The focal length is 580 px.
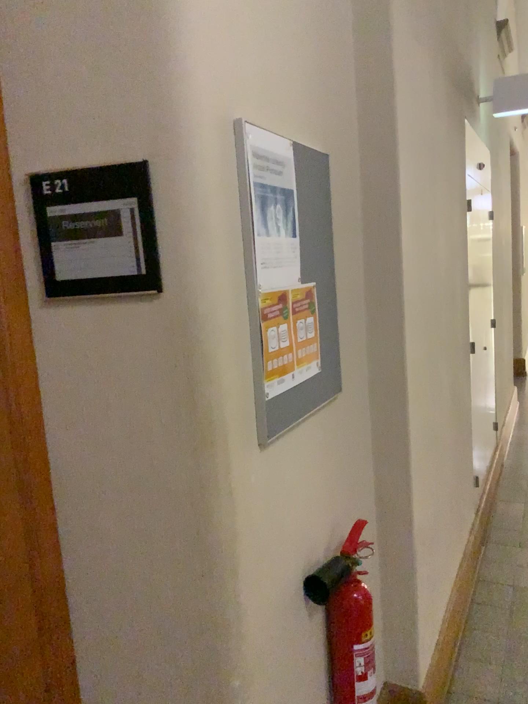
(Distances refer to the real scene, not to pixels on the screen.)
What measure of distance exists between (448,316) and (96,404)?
5.47ft

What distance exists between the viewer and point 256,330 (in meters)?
1.09

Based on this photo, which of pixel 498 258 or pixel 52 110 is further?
pixel 498 258

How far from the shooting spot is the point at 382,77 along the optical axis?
1.64 meters

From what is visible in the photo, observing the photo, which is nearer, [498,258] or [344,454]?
[344,454]

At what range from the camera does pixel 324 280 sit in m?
1.40

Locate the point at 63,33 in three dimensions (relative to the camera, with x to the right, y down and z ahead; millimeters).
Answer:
(-322, -502, 941)

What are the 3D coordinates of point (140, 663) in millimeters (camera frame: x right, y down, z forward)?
(-227, 590, 1079)

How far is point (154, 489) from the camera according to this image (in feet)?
3.35

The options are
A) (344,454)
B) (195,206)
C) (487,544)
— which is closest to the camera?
(195,206)

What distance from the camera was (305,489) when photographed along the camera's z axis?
4.36 feet

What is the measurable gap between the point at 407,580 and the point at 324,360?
0.89m

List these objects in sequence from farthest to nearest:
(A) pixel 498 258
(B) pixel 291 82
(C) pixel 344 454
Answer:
1. (A) pixel 498 258
2. (C) pixel 344 454
3. (B) pixel 291 82

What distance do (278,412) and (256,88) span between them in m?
0.64

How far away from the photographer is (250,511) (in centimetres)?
109

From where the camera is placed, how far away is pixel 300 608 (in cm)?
133

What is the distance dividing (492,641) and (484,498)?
1178mm

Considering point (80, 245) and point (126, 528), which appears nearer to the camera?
point (80, 245)

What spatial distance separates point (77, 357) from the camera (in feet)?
3.34

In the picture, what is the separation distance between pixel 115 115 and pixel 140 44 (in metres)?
0.12

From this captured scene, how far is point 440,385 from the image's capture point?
7.11 feet

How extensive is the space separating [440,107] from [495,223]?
4.61 feet

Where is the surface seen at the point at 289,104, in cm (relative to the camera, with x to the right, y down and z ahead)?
(6, -52, 127)
